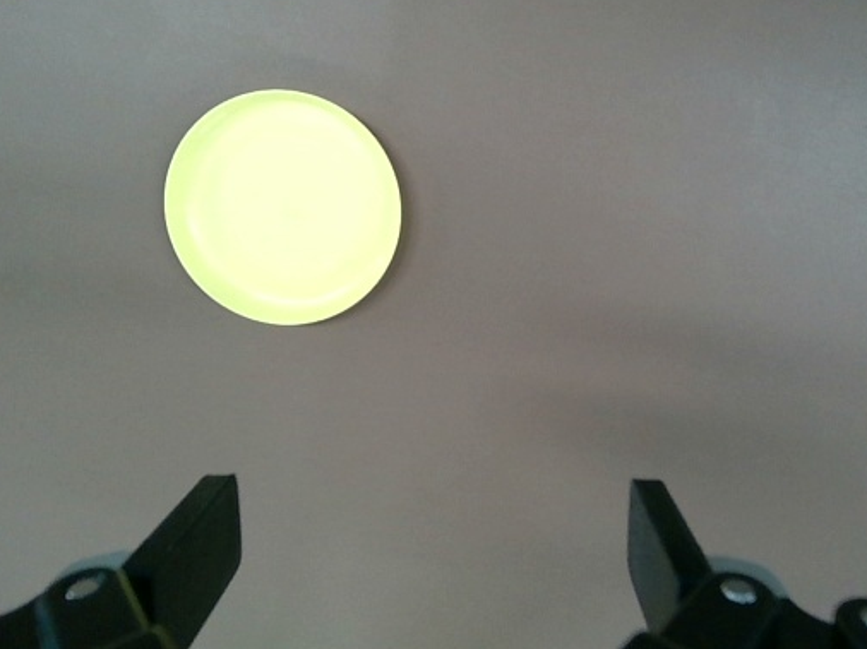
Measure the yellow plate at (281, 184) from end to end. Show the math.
Actual size ≈ 18.3 cm
Opposite edges: (165, 208), (400, 208)
Size in pixels = 400 − 165 = 235 px
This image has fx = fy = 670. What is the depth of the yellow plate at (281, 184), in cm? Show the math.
Distance from the camera = focal length × actual size / size in pixels = 670 × 18.3 / 235 = 52.2 cm
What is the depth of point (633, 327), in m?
0.544
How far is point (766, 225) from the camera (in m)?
0.532
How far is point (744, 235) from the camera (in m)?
0.533
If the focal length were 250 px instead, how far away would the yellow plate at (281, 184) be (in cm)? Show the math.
Distance from the camera = focal length × actual size / size in pixels = 250 × 18.3 / 235 = 19.5 cm
